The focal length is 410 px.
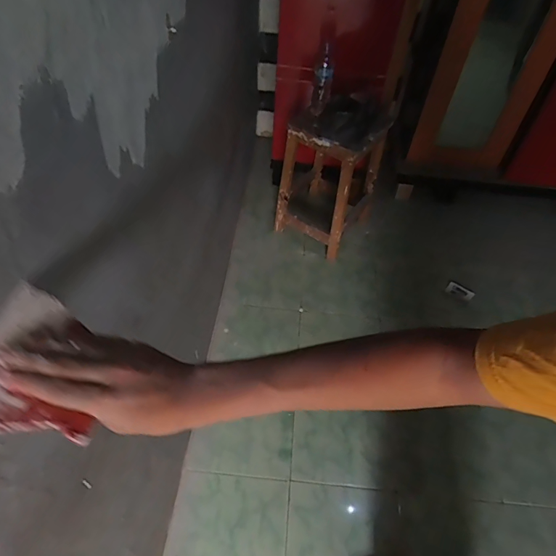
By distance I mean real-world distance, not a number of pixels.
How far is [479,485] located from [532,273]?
3.188ft

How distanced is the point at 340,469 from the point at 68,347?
100.6cm

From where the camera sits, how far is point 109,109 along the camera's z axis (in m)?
0.53

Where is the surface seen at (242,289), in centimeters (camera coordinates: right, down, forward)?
(-13.3, 4.5, 157.0)

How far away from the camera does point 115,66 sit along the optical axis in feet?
1.76

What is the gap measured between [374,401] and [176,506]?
94.3cm

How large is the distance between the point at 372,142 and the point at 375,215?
45.6 cm

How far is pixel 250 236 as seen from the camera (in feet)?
5.87

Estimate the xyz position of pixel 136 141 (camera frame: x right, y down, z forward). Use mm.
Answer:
(-210, -201, 613)

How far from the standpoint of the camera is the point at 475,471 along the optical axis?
116.9 cm

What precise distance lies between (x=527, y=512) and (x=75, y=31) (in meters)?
1.45

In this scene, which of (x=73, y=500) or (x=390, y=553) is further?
(x=390, y=553)

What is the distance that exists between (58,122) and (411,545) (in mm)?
1193

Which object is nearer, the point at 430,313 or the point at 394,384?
the point at 394,384

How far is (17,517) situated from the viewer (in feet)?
1.35

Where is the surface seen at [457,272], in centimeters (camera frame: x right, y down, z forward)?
(74.3, -2.3, 171.1)

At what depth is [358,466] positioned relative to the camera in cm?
117.8

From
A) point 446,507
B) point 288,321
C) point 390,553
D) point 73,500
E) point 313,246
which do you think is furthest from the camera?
point 313,246

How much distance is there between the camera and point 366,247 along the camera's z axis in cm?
170.0

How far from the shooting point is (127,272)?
2.200 ft

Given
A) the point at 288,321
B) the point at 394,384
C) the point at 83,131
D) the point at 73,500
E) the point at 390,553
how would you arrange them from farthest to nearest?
the point at 288,321, the point at 390,553, the point at 73,500, the point at 83,131, the point at 394,384

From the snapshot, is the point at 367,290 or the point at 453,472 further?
the point at 367,290

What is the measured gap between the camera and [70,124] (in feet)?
1.44
